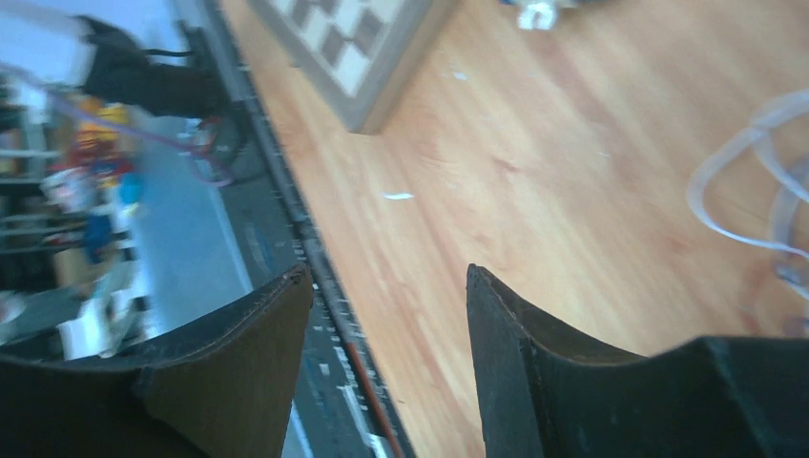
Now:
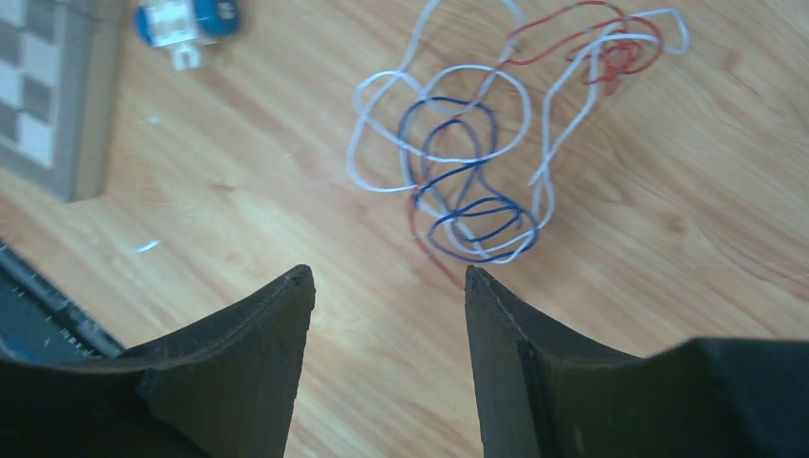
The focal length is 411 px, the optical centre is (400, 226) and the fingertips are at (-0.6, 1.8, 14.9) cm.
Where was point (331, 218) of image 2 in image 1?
[627, 242]
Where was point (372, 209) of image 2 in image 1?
[692, 252]
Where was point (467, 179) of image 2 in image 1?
out of view
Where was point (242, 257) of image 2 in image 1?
[493, 243]
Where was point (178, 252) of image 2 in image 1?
[427, 212]
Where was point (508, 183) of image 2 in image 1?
out of view
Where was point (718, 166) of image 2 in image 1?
out of view
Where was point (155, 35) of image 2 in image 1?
out of view
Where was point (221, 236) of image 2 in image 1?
[479, 213]
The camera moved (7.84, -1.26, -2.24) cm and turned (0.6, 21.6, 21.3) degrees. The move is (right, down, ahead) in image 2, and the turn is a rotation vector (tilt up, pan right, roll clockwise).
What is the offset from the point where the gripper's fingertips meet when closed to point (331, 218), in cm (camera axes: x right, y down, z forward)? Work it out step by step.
Same point in image 1: (627, 242)
Lens distortion: small
Corrected for the turn = (627, 242) rotated by (-0.6, -21.6, -21.3) degrees = (448, 197)
Disparity in x = 448 − 331 = 117 px
Pixels from centre = 448 − 400 = 48 px
Depth = (focal length × move right − pixels from centre × move ahead) / disparity = (411 × 7.84 − 48 × (-2.24)) / 117 = (3222.24 − (-107.52)) / 117 = 3329.76 / 117 = 28.5 cm
Right of the camera = (x − centre x) × depth / focal length = (331 − 400) × 28.5 / 411 = -4.8 cm
Down from the camera = (y − centre y) × depth / focal length = (218 − 226) × 28.5 / 411 = -0.6 cm
Offset = (right, down, depth) − fingertips = (-4.8, -0.6, 28.5) − (-0.6, 1.8, 14.9) = (-4.2, -2.4, 13.6) cm
Between the fingers? no
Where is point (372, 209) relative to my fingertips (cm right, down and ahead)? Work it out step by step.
Same point in image 1: (692, 252)
Lens distortion: small
Corrected for the turn = (692, 252) rotated by (-0.6, -21.6, -21.3) degrees = (496, 187)
Disparity in x = 496 − 372 = 124 px
Pixels from centre = 496 − 400 = 96 px
Depth = (focal length × move right − pixels from centre × move ahead) / disparity = (411 × 7.84 − 96 × (-2.24)) / 124 = (3222.24 − (-215.04)) / 124 = 3437.28 / 124 = 27.7 cm
Right of the camera = (x − centre x) × depth / focal length = (372 − 400) × 27.7 / 411 = -1.9 cm
Down from the camera = (y − centre y) × depth / focal length = (209 − 226) × 27.7 / 411 = -1.1 cm
Offset = (right, down, depth) − fingertips = (-1.9, -1.1, 27.7) − (-0.6, 1.8, 14.9) = (-1.3, -2.9, 12.8) cm
Between the fingers? no
